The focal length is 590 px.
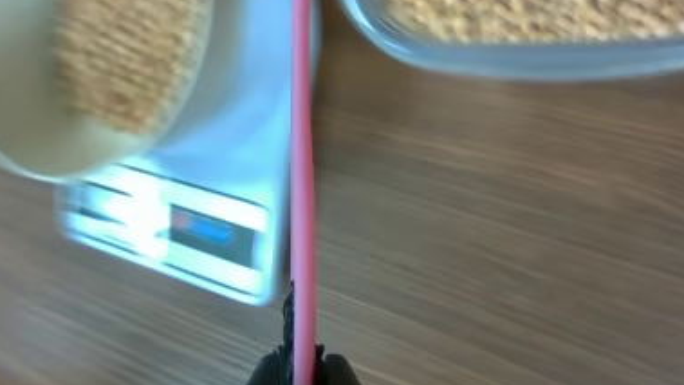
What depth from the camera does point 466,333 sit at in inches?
11.86

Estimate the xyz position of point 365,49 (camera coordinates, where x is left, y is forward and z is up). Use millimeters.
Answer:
(-12, 303, 74)

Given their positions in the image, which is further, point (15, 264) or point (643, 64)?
point (15, 264)

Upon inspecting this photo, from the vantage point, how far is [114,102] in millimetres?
305

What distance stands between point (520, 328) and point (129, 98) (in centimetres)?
23.0

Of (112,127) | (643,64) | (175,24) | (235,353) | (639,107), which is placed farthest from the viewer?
(235,353)

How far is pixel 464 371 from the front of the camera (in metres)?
0.304

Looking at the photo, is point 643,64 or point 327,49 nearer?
point 643,64

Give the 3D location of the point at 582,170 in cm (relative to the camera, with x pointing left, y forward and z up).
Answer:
(-10.9, 27.3, 1.0)

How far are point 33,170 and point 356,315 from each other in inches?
7.05

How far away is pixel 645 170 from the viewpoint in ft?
0.867

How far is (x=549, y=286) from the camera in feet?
0.932

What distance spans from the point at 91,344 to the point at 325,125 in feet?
0.762

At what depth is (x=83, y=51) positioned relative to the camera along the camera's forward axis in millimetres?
307

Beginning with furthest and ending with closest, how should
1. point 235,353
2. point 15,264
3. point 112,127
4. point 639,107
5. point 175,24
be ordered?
point 15,264 → point 235,353 → point 112,127 → point 175,24 → point 639,107

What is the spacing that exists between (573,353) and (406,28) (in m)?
0.170

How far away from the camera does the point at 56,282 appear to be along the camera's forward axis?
0.404m

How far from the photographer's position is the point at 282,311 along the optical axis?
33.9cm

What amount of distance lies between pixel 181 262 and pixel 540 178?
203 mm

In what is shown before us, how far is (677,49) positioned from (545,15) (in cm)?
5.4

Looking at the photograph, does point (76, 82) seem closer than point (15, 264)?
Yes

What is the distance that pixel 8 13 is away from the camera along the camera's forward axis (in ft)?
0.977

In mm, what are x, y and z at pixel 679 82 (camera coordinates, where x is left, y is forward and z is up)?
(-143, 255, 47)
